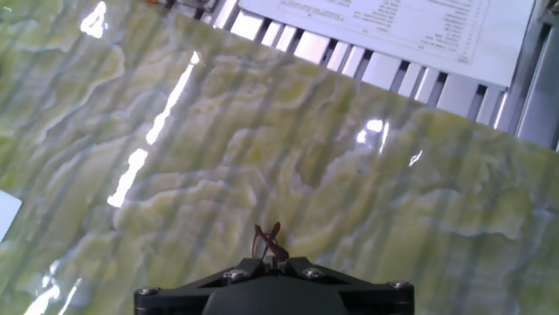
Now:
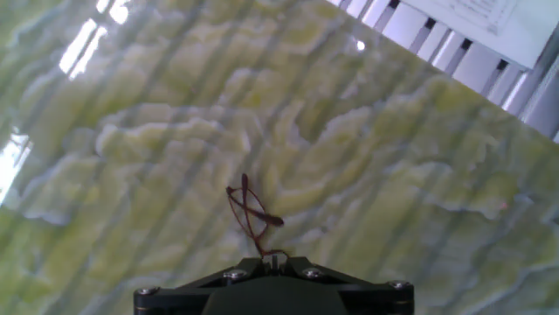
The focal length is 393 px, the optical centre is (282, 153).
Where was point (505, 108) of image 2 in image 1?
[495, 126]
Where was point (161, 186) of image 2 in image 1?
[174, 251]
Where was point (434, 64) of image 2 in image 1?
[416, 98]
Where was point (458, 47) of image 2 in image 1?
[435, 81]
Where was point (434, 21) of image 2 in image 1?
[407, 62]
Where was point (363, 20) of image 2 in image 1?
[343, 72]
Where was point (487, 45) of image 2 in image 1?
[463, 74]
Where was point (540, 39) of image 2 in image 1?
[512, 61]
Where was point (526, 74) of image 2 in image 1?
[506, 94]
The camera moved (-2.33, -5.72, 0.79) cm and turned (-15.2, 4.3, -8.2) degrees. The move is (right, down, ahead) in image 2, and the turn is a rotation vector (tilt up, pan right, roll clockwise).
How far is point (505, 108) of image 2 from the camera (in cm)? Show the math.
Match in image 1: (495, 126)
Lens distortion: small
Corrected for the turn = (495, 126) rotated by (15.2, -4.3, 8.2) degrees = (476, 50)
Shift in y = 50 - 108 = -58 px
Pixels from centre = 50 - 153 = -103 px
Depth = (focal length * move down - pixels from centre * move ahead) / shift = (393 * (-5.72) - (-103) * 0.79) / (-58) = (-2247.96 - (-81.37)) / (-58) = -2166.59 / (-58) = 37.4 cm
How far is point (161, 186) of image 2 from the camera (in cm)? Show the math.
Match in image 1: (174, 251)
Lens distortion: small
Corrected for the turn = (174, 251) rotated by (15.2, -4.3, 8.2) degrees = (139, 128)
Shift in y = 128 - 186 = -58 px
Pixels from centre = 128 - 153 = -25 px
Depth = (focal length * move down - pixels from centre * move ahead) / shift = (393 * (-5.72) - (-25) * 0.79) / (-58) = (-2247.96 - (-19.75)) / (-58) = -2228.21 / (-58) = 38.4 cm
